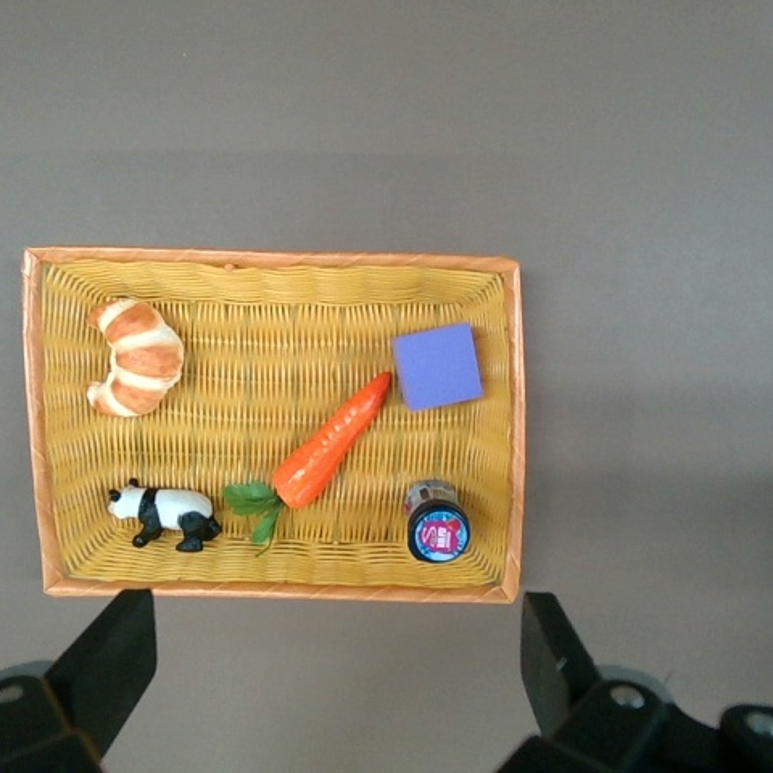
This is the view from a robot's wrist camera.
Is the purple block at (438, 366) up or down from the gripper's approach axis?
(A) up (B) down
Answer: (A) up
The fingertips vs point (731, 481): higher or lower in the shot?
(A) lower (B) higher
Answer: (A) lower
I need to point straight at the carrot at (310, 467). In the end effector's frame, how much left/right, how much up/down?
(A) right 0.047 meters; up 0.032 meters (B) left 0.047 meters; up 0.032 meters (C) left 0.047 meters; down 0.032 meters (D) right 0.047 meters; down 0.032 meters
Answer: (C) left 0.047 meters; down 0.032 meters
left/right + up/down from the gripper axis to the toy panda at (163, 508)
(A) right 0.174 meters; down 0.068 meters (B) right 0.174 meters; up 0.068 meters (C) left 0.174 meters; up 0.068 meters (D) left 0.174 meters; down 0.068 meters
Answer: (D) left 0.174 meters; down 0.068 meters
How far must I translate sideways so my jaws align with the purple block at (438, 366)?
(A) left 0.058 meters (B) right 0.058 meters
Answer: (B) right 0.058 meters
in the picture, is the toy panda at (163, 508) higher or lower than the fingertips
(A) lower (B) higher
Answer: (B) higher
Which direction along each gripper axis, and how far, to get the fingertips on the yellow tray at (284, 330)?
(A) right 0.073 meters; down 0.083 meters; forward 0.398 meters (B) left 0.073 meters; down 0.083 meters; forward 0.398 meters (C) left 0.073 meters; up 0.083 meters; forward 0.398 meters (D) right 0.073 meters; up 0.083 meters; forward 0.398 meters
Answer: (C) left 0.073 meters; up 0.083 meters; forward 0.398 meters
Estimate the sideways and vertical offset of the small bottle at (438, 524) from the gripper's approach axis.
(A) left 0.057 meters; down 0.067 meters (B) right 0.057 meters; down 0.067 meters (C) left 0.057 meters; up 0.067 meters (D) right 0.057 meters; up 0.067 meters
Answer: (B) right 0.057 meters; down 0.067 meters
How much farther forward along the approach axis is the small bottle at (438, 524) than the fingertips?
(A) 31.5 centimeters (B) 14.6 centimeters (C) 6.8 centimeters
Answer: (A) 31.5 centimeters
